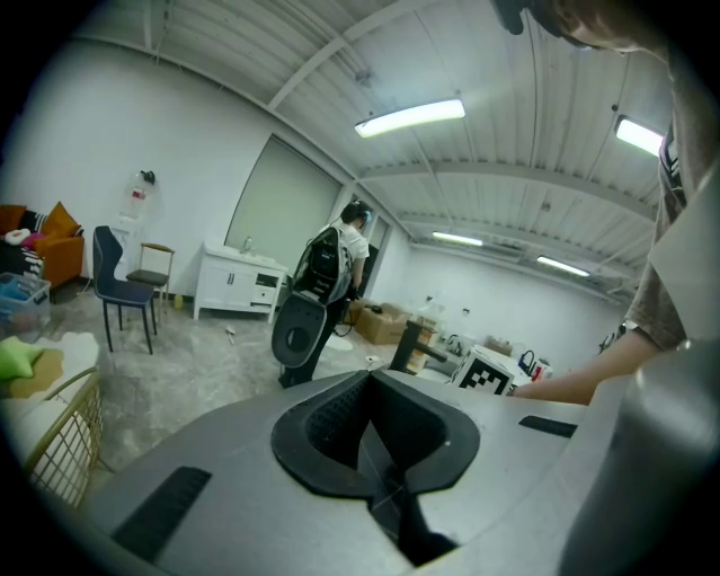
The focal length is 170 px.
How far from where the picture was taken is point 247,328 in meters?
1.783

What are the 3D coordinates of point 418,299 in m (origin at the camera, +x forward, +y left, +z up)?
(4.859, -1.726, -0.333)

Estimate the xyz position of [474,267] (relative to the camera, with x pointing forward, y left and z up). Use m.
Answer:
(4.032, -3.075, 0.550)

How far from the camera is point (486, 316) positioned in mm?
3737

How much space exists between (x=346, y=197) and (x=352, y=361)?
285.4cm

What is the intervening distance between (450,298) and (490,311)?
1128 mm

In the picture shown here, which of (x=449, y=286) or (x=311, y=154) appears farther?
(x=449, y=286)

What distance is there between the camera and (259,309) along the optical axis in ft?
6.580

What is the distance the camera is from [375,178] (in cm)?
268.3

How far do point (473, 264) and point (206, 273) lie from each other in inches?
211.21

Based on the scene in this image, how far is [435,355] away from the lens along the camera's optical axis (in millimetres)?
457

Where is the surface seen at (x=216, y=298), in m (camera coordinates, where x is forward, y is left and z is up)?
(1.581, 1.583, -0.111)

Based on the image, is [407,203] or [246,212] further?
[407,203]

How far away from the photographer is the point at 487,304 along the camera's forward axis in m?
3.749

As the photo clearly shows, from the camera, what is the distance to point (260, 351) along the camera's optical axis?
1.516 m

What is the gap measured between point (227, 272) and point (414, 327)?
197.6cm

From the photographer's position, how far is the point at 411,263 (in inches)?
201.75

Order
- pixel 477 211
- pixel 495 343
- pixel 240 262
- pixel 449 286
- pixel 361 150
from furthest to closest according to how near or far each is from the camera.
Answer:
pixel 449 286 > pixel 495 343 > pixel 477 211 > pixel 361 150 > pixel 240 262

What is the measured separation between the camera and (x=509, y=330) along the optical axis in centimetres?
333.9

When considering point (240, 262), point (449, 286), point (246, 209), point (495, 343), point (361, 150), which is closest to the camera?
point (240, 262)

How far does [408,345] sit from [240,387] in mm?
1257

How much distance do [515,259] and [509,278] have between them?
1.832ft

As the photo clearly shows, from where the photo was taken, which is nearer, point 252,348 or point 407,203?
point 252,348
